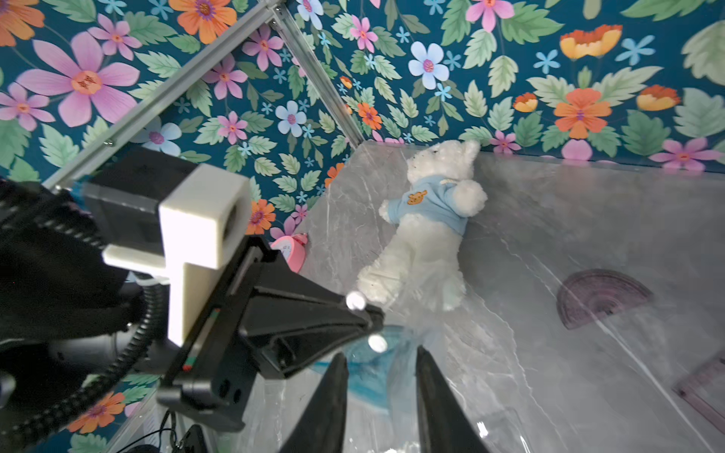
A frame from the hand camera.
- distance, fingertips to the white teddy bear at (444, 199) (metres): 0.339
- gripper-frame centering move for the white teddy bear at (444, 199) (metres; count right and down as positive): 0.108, 0.064
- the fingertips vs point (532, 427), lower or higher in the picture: higher
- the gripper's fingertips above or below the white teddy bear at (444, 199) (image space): below
